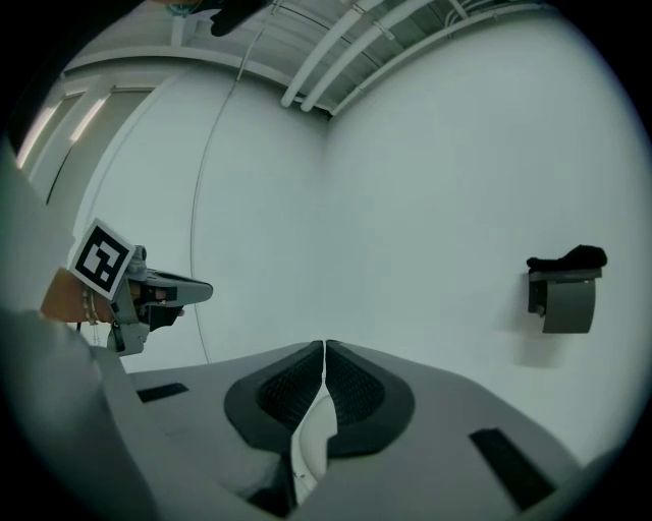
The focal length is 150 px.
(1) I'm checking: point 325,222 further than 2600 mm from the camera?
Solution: no
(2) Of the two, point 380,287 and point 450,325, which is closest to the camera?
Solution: Point 450,325 is closest.
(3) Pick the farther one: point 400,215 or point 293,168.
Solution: It's point 293,168.
